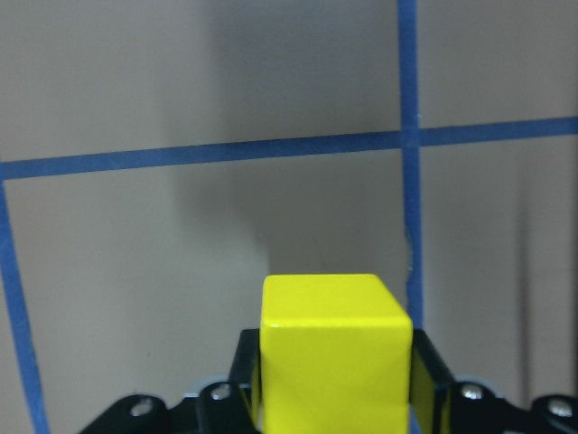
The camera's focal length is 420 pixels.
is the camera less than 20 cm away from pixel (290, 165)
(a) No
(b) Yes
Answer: a
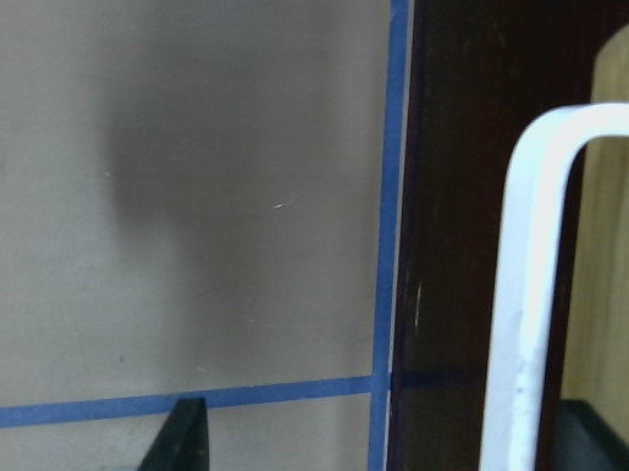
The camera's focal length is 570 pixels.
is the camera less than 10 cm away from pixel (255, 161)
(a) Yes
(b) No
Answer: b
